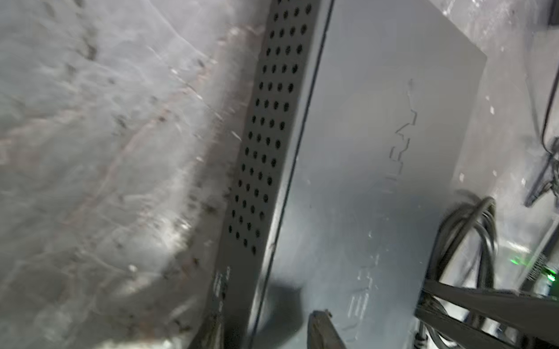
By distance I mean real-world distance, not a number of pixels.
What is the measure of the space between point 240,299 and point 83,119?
6.3 centimetres

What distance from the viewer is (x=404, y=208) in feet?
0.406

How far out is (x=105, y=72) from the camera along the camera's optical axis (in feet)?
0.237

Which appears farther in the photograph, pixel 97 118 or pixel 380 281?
pixel 380 281

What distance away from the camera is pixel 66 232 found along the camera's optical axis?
76mm

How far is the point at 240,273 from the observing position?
0.304 feet

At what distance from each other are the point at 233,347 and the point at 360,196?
2.36 inches

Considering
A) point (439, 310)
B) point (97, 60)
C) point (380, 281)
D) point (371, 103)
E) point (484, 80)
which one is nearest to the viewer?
point (97, 60)

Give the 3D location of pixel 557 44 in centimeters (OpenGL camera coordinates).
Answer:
(24.0, 10.6, -26.6)

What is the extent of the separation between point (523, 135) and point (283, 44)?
277mm

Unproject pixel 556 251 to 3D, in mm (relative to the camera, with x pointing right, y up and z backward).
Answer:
(363, -93, -414)

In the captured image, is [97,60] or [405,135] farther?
[405,135]

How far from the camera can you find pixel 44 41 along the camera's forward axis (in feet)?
0.209

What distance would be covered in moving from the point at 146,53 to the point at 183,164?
0.101ft

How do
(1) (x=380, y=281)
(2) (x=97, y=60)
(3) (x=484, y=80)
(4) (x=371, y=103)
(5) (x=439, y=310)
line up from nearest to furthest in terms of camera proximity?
(2) (x=97, y=60) < (4) (x=371, y=103) < (1) (x=380, y=281) < (5) (x=439, y=310) < (3) (x=484, y=80)

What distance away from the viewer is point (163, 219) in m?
0.091

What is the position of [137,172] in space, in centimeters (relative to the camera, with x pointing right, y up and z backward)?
(-4.0, 0.1, -8.3)

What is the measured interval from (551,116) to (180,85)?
14.48 inches

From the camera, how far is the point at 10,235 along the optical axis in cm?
6.9

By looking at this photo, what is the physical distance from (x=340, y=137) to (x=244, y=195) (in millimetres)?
34

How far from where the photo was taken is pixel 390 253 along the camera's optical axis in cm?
12.5

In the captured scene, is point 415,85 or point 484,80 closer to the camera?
point 415,85

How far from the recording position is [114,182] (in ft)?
0.263
